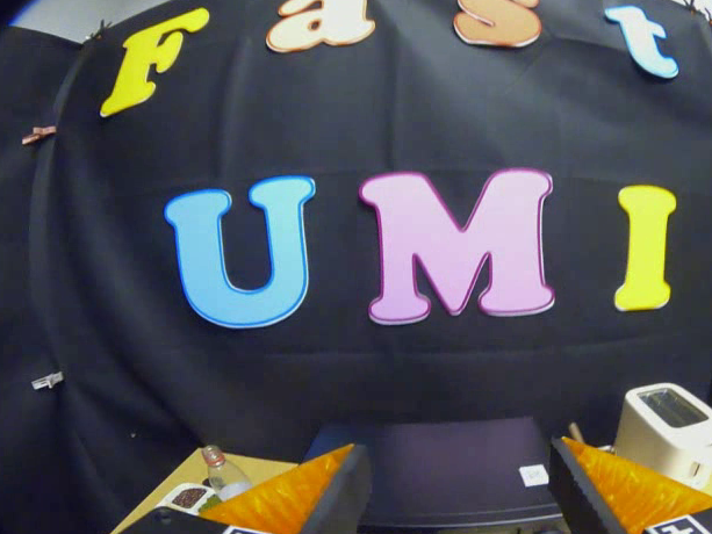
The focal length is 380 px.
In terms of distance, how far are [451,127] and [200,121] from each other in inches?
21.26

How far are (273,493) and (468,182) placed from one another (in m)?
0.679

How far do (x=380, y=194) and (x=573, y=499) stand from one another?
663 mm

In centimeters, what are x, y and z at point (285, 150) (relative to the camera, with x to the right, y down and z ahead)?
(-15.2, -26.4, 72.5)

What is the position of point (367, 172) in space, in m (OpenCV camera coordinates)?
(0.015, -0.205, 0.707)

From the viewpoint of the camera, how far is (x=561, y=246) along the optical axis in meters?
0.662

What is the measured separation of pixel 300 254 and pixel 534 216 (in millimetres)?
459

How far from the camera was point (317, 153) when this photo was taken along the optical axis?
2.352 ft

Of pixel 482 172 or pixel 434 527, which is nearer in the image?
pixel 434 527

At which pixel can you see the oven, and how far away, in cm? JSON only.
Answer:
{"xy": [450, 495], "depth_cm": 31.9}

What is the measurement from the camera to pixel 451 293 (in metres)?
0.700

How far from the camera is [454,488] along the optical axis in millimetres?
331

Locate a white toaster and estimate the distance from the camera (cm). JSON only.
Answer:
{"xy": [670, 430], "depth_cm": 35.5}

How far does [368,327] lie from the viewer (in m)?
0.730

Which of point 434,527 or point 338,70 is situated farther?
point 338,70

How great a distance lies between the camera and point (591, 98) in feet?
2.044

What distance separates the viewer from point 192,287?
774 millimetres

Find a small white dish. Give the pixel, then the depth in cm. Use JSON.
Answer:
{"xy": [184, 498], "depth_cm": 52.9}

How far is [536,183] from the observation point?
0.657 metres

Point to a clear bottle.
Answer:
(217, 464)
